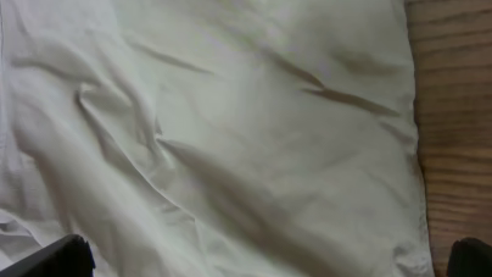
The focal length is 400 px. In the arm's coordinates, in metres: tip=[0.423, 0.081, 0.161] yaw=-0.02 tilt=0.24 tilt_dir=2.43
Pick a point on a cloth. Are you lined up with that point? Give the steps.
Cloth: pixel (149, 66)
Where the gripper would land: (318, 96)
Error right in the picture ≈ -0.117 m
Error up in the picture ≈ 0.016 m
Picture right, in the arm's axes = (cos(yaw), sin(yaw)) = (cos(-0.02), sin(-0.02)) = (1.000, -0.020)
Picture up, in the arm's axes = (-sin(yaw), cos(yaw)) = (0.020, 1.000)
Move = error right * picture right + error up * picture up = -0.117 * (1.000, -0.020) + 0.016 * (0.020, 1.000) = (-0.117, 0.018) m
Target = tip + move = (0.423, 0.081) + (-0.117, 0.018) = (0.306, 0.099) m
Length of the move = sqrt((-0.117)^2 + 0.018^2) = 0.118 m
Lined up (within 0.02 m)? 0.118 >= 0.02, so no
